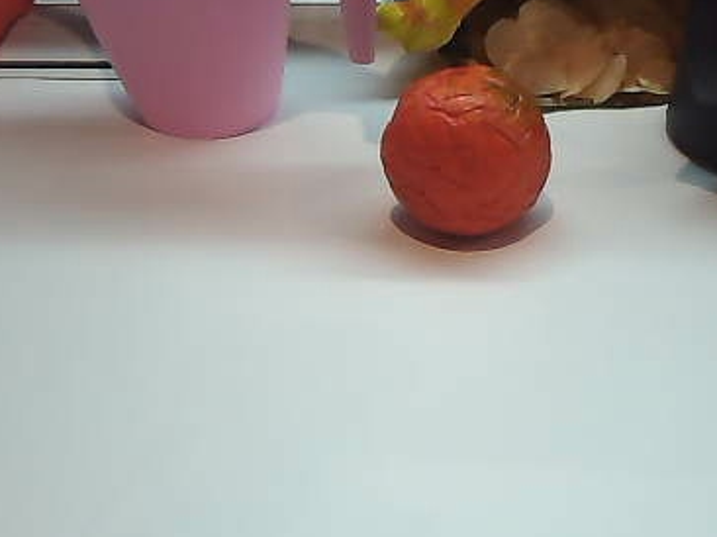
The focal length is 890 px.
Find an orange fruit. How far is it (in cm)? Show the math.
Location: (467, 142)
Edges: (440, 71), (493, 231)
Apparent size = sqrt((493 - 440)**2 + (231 - 71)**2) = 169 px
Actual size ~ 7.2 cm
Distance from the camera = focal length * actual size / apparent size = 890 * 7.2 / 169 = 37.9 cm
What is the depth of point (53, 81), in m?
0.586
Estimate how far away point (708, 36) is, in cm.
38.3
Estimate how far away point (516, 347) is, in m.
0.339
